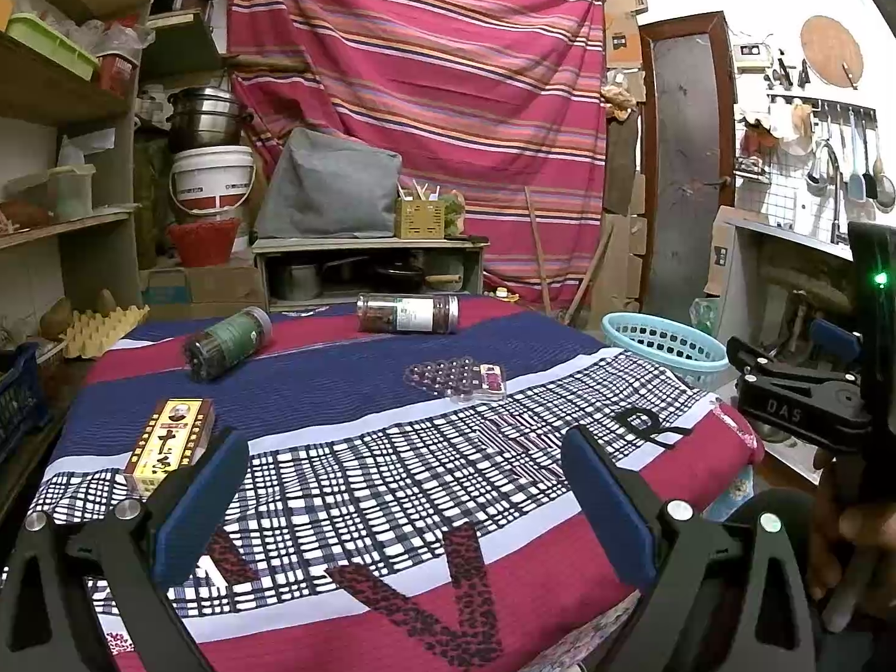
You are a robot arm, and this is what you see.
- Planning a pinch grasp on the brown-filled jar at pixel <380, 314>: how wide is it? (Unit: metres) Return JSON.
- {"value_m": 0.055}
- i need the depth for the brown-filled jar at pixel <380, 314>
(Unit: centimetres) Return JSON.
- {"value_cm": 56.2}
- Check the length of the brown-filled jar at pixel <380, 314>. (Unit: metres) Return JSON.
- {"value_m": 0.149}
